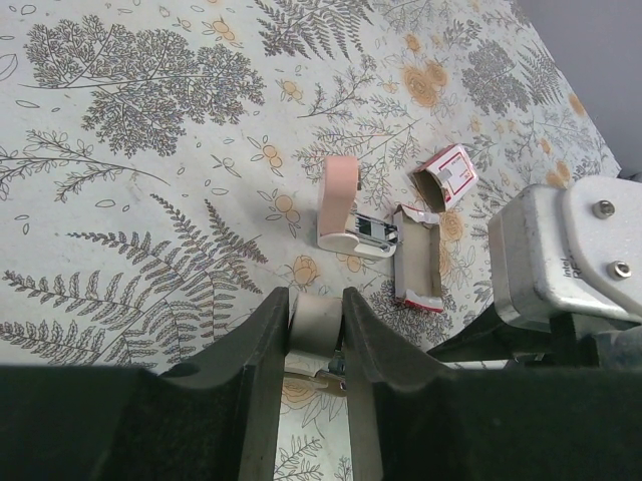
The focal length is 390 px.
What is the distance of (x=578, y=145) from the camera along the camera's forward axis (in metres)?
0.538

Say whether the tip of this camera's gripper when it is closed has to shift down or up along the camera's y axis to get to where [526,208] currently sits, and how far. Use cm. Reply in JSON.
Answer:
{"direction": "up", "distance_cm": 3.0}

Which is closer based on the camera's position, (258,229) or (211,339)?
(211,339)

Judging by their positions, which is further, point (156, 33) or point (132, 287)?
point (156, 33)

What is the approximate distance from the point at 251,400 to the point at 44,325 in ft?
0.456

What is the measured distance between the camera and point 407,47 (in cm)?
38.3

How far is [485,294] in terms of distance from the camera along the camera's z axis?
324 millimetres

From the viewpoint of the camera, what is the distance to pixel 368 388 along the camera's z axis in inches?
2.58

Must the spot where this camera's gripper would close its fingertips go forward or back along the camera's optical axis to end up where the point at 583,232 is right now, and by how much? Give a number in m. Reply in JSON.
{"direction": "back", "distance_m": 0.040}

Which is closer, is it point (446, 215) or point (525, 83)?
point (446, 215)

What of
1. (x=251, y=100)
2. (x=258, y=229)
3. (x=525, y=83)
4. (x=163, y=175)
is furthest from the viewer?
(x=525, y=83)

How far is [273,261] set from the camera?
229 millimetres

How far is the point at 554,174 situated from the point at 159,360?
0.478 metres

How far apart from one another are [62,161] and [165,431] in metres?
0.190

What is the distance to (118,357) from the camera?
0.566 feet

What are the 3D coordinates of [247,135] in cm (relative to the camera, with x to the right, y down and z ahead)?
(-4.8, -7.0, 24.8)

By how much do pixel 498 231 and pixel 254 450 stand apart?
103 mm

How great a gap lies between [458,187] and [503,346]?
162mm

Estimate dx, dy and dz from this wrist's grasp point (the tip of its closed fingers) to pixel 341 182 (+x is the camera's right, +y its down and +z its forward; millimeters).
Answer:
(12, -48, 36)

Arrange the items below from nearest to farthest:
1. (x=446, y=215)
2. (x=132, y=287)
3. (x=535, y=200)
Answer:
1. (x=535, y=200)
2. (x=132, y=287)
3. (x=446, y=215)

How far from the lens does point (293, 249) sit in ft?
0.784

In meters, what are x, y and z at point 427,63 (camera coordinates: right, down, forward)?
(0.106, -0.185, 0.394)

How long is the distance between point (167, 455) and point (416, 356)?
5.4 centimetres

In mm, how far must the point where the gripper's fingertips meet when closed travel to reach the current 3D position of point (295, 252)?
92

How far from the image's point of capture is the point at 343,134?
295 mm

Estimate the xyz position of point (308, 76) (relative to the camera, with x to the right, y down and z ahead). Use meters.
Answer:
(-0.011, -0.128, 0.295)

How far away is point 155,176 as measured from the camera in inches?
8.17
